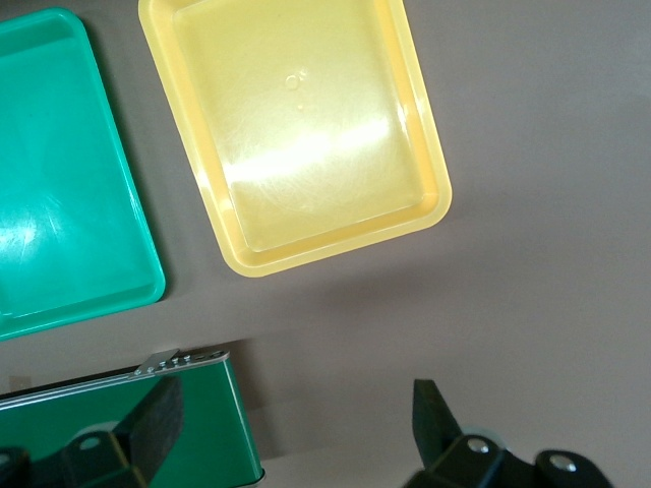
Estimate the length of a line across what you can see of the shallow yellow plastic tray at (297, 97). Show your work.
True size ≈ 26.3 cm
Opposite edges: (184, 143), (420, 74)
Size in pixels = sqrt((420 - 184)^2 + (143 - 74)^2) = 246 px
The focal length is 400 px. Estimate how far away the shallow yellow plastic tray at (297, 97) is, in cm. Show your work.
Distance = focal length * true size / size in pixels = 400 * 26.3 / 246 = 42.8 cm
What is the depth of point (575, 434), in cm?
49.8
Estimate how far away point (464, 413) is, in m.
0.498
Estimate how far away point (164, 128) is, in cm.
45.4
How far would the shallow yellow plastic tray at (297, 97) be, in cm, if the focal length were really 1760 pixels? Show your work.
Distance = focal length * true size / size in pixels = 1760 * 26.3 / 246 = 188.2 cm
